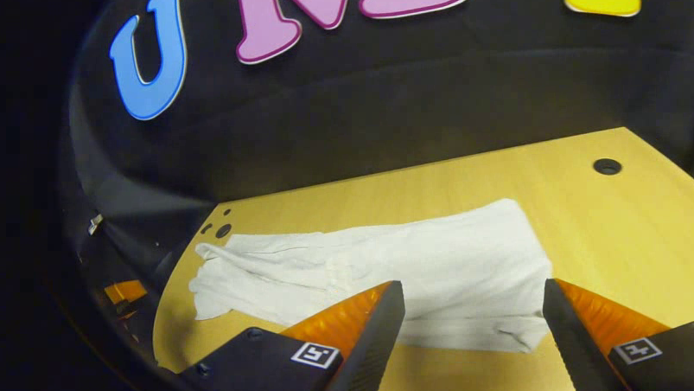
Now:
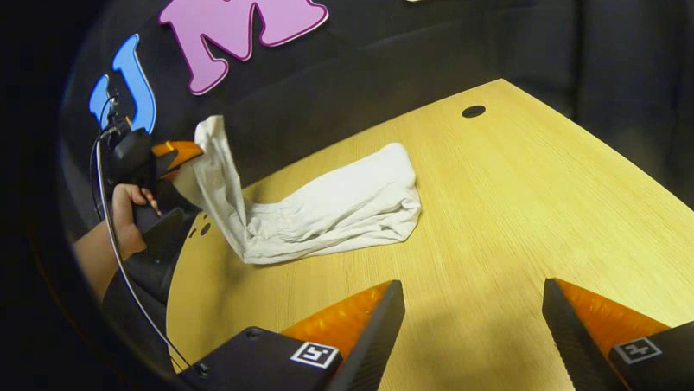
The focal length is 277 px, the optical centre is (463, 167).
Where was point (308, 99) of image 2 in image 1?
[400, 105]
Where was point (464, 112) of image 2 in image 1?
[595, 165]
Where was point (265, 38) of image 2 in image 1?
[368, 4]
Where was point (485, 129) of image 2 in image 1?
[628, 195]
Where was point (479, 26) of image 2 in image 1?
[628, 62]
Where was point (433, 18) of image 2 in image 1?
[587, 39]
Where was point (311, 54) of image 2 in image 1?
[425, 45]
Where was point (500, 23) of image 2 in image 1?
[647, 64]
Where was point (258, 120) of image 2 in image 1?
[322, 117]
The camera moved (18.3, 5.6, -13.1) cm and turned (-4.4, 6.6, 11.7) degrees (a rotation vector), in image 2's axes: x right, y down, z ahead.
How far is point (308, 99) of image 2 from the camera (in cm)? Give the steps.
In image 1: (400, 105)
Lens distortion: too large to triangulate
Depth by eye ≈ 57.0 cm
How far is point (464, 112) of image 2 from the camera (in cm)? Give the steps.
In image 1: (595, 165)
Lens distortion: too large to triangulate
Depth by eye ≈ 63.3 cm
